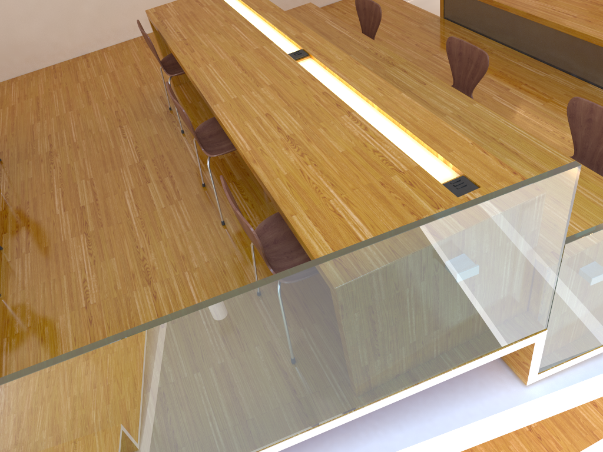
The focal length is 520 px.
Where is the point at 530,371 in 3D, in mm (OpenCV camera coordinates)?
(938, 595, 2141)

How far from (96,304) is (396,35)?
3.77 m

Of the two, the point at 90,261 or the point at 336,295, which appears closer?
the point at 336,295

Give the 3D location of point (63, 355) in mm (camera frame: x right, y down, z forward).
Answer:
(-591, 322, 1296)

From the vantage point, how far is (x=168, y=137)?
3619 millimetres

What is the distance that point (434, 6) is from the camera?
6.01 m

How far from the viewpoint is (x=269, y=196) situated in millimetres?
1953

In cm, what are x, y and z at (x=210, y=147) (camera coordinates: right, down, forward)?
(-47, -40, 269)

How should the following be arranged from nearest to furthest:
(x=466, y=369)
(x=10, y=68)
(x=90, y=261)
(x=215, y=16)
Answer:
(x=466, y=369), (x=90, y=261), (x=215, y=16), (x=10, y=68)

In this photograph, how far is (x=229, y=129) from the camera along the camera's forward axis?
2.32 meters

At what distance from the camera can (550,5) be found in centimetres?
406

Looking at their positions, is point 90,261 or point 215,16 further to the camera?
point 215,16

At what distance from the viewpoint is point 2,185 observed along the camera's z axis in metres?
3.53

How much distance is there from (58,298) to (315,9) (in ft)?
9.52

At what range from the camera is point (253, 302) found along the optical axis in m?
1.38

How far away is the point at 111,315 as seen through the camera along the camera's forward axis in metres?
2.45

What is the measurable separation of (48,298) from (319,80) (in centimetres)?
173

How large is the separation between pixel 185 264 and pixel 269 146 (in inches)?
32.5

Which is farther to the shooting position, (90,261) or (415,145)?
(90,261)

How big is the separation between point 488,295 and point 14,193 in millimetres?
3053

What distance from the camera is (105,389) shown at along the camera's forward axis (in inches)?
54.8

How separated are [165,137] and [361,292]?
2534mm

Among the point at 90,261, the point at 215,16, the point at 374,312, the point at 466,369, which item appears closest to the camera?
the point at 374,312
